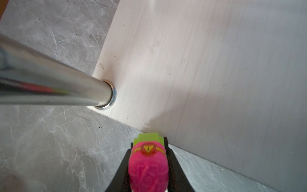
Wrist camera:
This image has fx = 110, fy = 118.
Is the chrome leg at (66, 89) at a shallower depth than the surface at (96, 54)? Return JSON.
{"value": true}
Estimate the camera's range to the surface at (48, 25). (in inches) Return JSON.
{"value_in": 9.1}
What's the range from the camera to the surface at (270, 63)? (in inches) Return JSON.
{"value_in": 3.7}
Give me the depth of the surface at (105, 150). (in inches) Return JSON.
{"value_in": 7.0}
